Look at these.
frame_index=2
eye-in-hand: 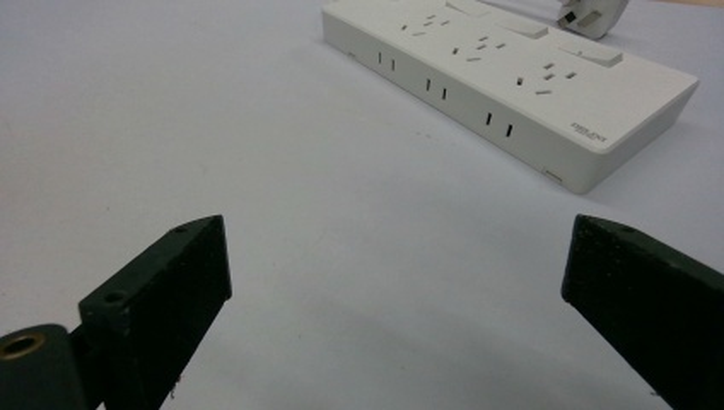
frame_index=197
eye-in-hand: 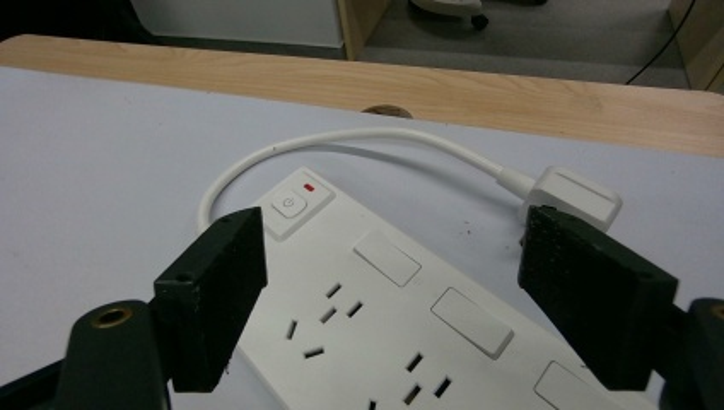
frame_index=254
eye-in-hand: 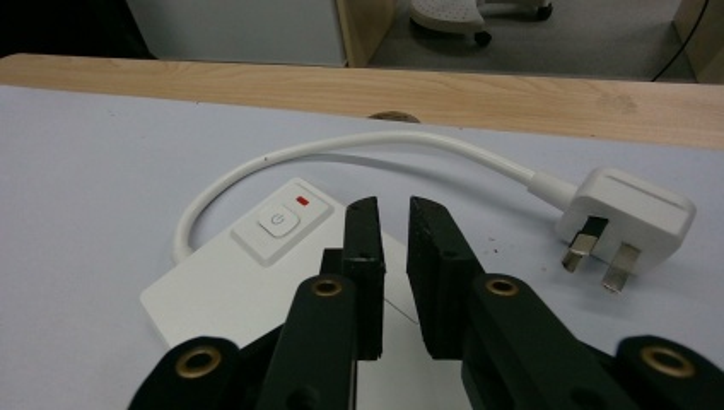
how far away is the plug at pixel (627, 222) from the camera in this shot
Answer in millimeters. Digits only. 131
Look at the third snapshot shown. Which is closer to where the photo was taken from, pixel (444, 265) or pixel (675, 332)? pixel (444, 265)
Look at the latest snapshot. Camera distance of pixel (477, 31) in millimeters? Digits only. 1556
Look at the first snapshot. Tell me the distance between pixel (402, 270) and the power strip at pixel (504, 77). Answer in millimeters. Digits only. 116
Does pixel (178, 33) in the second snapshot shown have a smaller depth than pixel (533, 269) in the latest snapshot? no
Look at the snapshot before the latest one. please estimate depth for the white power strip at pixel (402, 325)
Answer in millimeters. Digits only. 145
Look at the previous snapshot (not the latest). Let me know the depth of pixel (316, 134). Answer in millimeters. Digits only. 265
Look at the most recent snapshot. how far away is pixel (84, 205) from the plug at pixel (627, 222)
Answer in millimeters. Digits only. 281
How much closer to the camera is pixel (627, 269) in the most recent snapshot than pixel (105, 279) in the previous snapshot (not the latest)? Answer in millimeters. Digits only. 73
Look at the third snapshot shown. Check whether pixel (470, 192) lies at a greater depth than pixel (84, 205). no
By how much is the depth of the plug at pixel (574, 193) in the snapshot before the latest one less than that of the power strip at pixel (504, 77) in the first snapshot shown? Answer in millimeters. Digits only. 25
